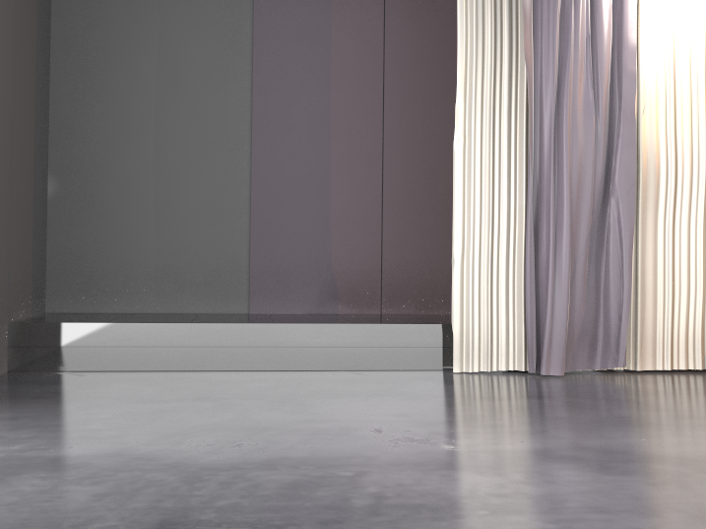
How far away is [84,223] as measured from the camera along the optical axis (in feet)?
20.9

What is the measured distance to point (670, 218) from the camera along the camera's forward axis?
5699 millimetres

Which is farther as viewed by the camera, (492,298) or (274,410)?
(492,298)

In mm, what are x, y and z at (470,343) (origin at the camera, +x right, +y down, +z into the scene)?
(739, 496, 5519)

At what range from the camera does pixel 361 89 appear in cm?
661

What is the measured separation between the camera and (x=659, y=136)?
5.71 meters

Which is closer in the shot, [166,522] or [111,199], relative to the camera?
[166,522]

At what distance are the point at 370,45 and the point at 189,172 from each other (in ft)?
5.51

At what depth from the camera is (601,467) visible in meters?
2.98

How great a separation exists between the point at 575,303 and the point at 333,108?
7.77ft

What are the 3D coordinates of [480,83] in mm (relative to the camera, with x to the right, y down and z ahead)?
(808, -1153, 5535)

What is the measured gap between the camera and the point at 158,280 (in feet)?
21.1

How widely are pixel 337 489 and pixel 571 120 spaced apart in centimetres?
352

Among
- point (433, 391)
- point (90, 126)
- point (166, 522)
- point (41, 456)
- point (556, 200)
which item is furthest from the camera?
point (90, 126)

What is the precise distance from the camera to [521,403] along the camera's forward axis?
14.3ft

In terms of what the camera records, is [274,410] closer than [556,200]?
Yes

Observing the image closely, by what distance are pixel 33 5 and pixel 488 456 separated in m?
4.47

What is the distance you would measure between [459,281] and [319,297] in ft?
4.62

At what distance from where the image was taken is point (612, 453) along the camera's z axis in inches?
126

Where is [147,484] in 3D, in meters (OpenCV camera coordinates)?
(-0.63, 0.67, 2.67)

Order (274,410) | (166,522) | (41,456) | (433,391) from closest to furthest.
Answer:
(166,522) < (41,456) < (274,410) < (433,391)

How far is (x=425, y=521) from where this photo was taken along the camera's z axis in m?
2.32

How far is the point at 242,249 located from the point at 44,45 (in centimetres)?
202
